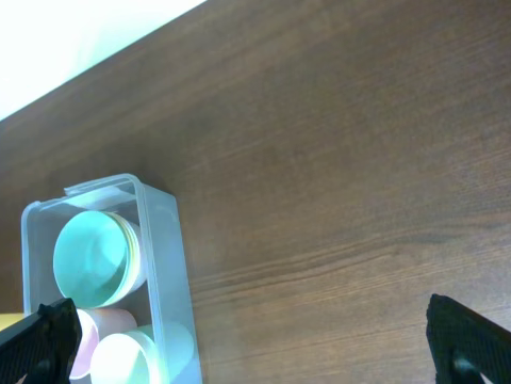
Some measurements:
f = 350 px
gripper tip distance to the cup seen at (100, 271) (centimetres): 43.3
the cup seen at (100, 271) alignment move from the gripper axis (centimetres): left: 20.1 / down: 22.6
